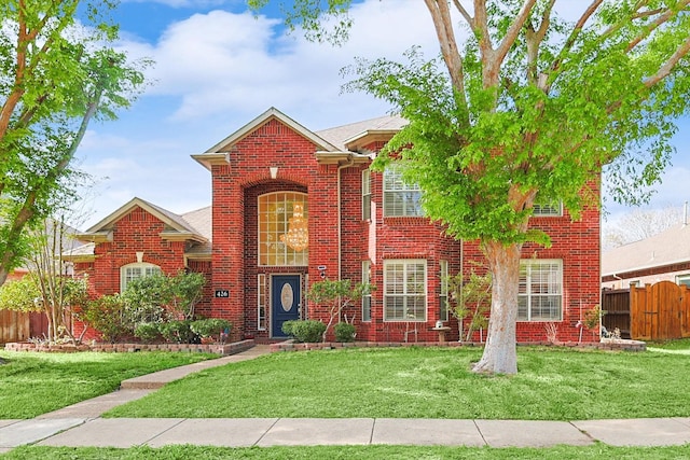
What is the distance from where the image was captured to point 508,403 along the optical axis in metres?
9.21

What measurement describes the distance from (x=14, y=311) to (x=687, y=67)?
20.8m

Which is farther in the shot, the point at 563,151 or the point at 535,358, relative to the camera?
the point at 535,358

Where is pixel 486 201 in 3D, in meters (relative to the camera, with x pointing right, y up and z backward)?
(2.57, 0.51, -11.44)

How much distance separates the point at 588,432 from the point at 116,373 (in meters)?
9.23

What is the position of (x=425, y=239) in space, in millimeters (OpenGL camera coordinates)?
(2296, -277, -18016)

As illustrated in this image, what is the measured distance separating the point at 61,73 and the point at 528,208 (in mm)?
9605

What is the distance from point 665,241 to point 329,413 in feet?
83.7

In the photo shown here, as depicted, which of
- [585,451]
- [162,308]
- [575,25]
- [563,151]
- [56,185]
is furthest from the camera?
[162,308]

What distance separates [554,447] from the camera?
689 centimetres

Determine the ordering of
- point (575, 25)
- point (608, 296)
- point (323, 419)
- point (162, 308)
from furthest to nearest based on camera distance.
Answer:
point (608, 296)
point (162, 308)
point (575, 25)
point (323, 419)

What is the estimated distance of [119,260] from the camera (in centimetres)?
2005

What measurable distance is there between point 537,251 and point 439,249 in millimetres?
2908

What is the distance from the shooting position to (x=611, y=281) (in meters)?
32.7

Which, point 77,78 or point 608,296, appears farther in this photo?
point 608,296

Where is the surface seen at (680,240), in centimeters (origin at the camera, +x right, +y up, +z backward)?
(1461, -47, -2742)

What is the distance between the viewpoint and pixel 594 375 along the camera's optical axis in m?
11.4

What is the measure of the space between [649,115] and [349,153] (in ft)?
27.5

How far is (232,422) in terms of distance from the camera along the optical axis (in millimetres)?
8195

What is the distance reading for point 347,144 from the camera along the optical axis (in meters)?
19.0

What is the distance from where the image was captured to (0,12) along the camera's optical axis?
12109 millimetres

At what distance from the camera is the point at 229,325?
18.1 meters

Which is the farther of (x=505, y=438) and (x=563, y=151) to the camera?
(x=563, y=151)
